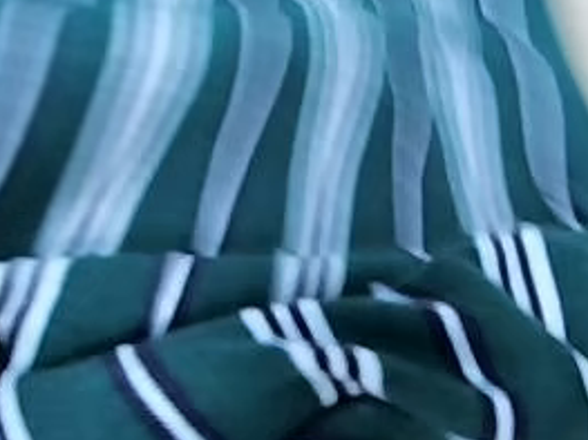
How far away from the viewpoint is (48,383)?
75 mm

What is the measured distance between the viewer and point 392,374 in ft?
0.27

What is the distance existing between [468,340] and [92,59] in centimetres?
7.8

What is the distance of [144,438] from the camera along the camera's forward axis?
7.2cm

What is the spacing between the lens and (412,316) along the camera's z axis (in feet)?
0.29

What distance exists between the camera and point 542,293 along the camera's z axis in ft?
0.34

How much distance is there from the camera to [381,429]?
81 millimetres

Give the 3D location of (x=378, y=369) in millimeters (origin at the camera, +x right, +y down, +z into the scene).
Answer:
(10, 18, 82)

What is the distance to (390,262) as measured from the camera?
3.96 inches

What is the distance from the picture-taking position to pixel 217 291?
8.9 centimetres

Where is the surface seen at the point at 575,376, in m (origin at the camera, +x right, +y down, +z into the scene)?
(0.037, 0.021, 0.090)

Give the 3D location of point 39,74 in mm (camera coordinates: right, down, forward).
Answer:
(-42, -24, 113)

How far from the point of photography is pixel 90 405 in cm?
7.3

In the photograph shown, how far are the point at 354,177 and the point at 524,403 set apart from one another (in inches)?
2.13
